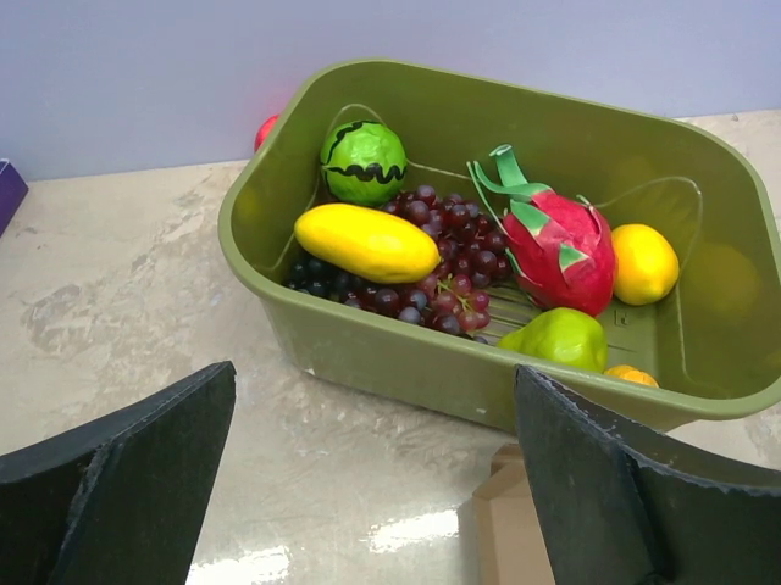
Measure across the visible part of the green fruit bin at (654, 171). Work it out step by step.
Actual size: about 29.2 cm
Opposite edges: (475, 421), (545, 92)
Size in the image = sqrt((545 - 475)^2 + (421 - 92)^2) = 336 px
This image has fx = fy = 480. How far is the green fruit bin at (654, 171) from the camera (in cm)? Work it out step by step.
Depth = focal length * actual size / size in the image = 480 * 29.2 / 336 = 41.7 cm
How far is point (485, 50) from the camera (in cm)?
54.7
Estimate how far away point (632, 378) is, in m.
0.356
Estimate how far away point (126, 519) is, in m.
0.088
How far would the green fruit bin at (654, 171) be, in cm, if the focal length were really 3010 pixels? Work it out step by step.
Depth = focal length * actual size / size in the image = 3010 * 29.2 / 336 = 261.6 cm
